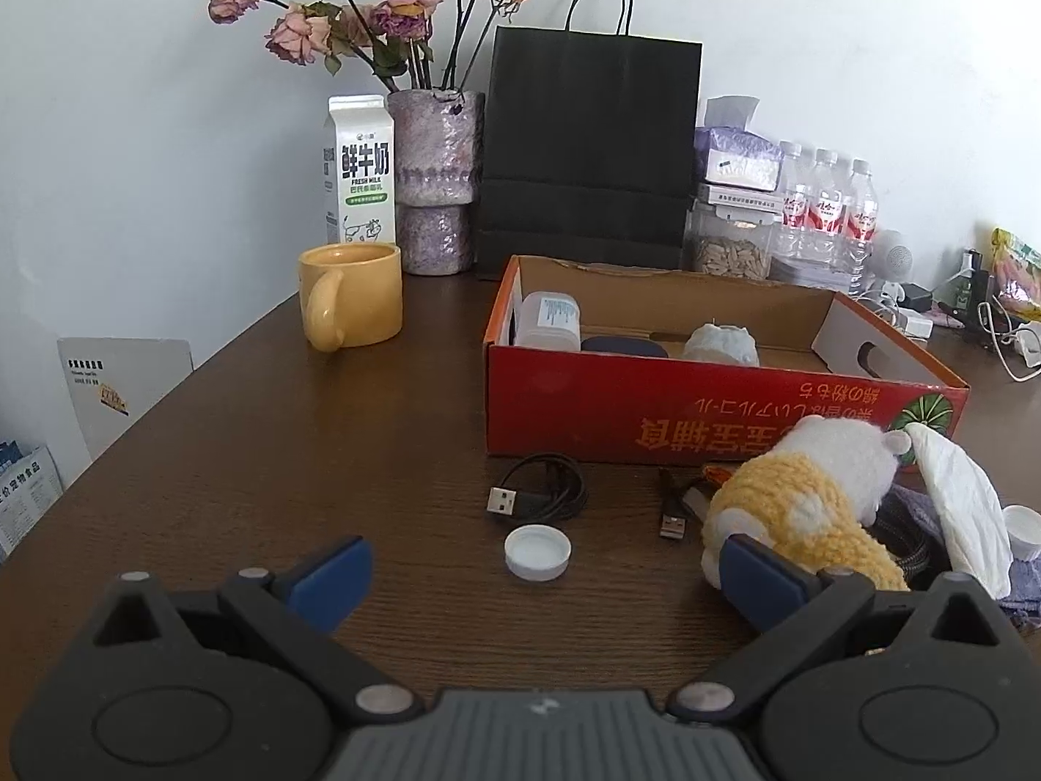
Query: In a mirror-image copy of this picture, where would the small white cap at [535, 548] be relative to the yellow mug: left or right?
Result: left
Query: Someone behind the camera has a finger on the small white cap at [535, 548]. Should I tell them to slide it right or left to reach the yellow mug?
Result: left
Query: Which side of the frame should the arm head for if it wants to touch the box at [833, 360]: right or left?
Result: right
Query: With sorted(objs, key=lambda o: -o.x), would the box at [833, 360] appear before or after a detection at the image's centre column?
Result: before
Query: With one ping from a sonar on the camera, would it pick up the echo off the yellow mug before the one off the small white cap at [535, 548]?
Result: no
